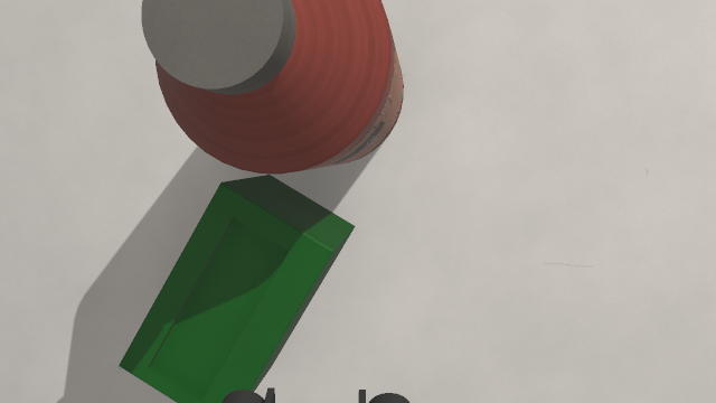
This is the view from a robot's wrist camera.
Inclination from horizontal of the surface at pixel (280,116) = 57 degrees
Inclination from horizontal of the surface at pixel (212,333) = 0 degrees
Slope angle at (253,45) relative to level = 0 degrees
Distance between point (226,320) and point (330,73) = 11.6 cm
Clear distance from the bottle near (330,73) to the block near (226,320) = 1.4 cm
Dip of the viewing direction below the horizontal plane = 82 degrees
